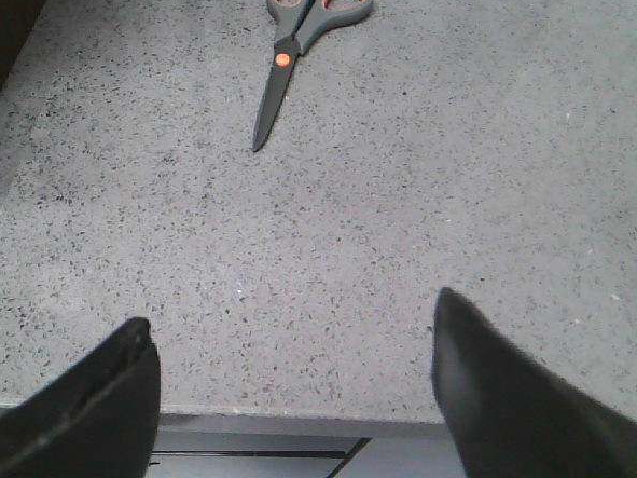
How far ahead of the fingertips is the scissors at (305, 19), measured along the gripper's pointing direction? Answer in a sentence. That'd be 0.319 metres.
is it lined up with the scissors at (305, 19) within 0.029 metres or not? no
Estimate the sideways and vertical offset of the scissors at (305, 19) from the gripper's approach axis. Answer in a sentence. It's 0.007 metres to the right and 0.062 metres up.
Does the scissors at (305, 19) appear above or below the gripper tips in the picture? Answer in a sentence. In the picture, the scissors at (305, 19) is above the gripper tips.
